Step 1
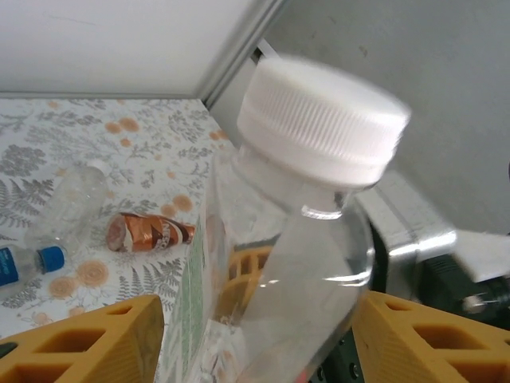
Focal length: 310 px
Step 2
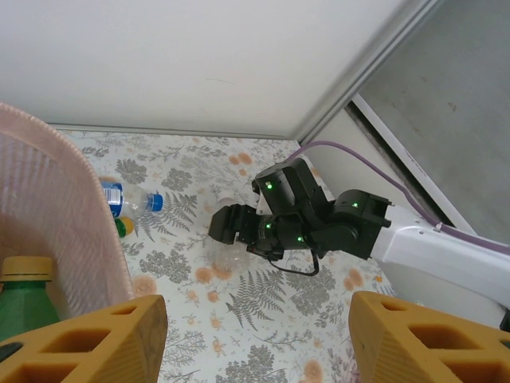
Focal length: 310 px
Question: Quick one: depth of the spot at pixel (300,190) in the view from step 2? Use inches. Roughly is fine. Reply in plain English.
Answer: Looks like 16 inches.

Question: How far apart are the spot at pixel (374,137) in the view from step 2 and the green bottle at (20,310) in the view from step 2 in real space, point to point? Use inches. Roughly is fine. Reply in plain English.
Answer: The distance is about 37 inches.

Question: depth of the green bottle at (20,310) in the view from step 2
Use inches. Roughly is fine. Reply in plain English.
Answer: Depth: 9 inches.

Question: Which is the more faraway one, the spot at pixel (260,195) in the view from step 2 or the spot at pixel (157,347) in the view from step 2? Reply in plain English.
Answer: The spot at pixel (260,195) in the view from step 2 is deeper.

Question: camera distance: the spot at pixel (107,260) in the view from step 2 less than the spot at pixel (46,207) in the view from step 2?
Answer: Yes.

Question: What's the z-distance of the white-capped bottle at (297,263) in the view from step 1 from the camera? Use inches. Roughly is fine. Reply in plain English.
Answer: Maybe 3 inches.

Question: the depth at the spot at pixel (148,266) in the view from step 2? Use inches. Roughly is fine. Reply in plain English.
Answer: Estimated at 20 inches.

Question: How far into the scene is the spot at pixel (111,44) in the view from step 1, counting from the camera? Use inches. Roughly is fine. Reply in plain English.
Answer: Looks like 24 inches.

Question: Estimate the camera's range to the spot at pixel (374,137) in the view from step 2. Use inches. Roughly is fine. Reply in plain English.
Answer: Approximately 38 inches.

